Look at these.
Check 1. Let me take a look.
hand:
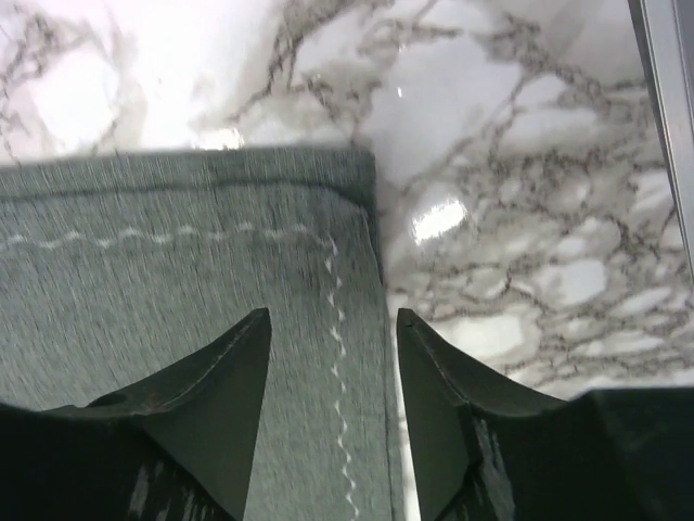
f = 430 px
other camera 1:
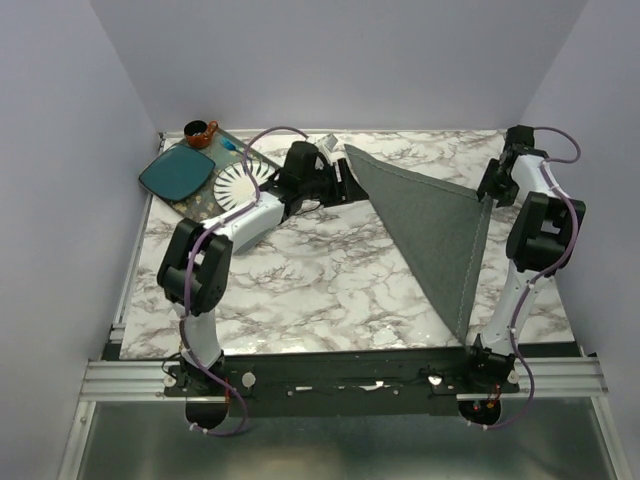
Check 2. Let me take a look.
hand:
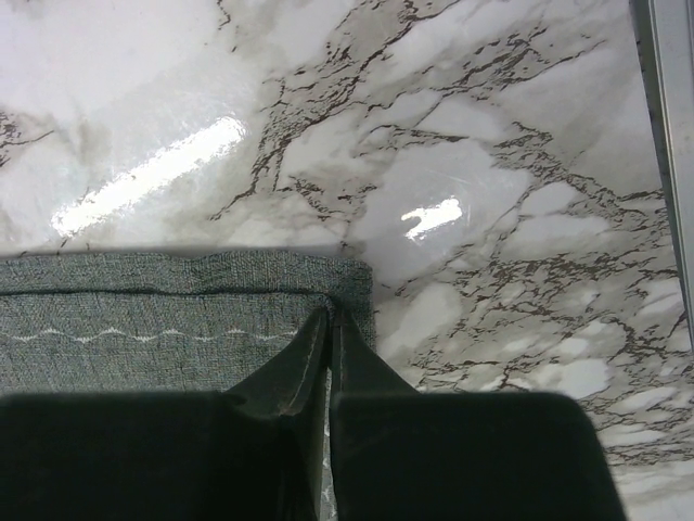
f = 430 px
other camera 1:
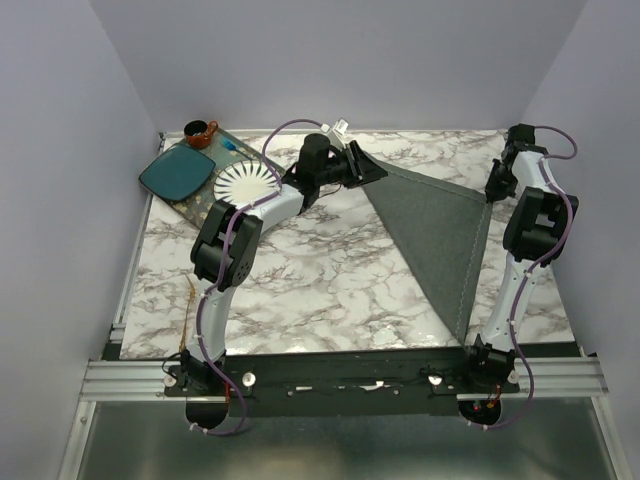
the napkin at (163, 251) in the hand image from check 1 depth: 17.0 centimeters.
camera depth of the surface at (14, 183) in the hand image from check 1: 15.8 centimeters.
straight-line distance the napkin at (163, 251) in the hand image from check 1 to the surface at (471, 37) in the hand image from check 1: 13.8 centimeters.
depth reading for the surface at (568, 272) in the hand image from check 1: 17.8 centimeters.
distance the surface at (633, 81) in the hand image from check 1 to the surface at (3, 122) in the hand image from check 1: 22.4 centimeters.
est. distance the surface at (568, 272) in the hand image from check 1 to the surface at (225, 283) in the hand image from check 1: 14.4 centimeters.
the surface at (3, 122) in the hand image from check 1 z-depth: 15.2 centimeters.
